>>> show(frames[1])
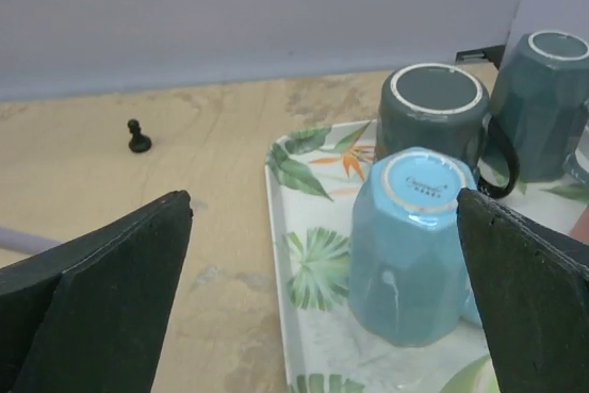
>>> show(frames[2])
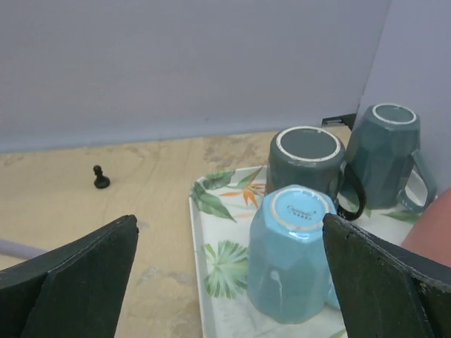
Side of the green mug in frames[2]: right.
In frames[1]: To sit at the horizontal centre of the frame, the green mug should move left.
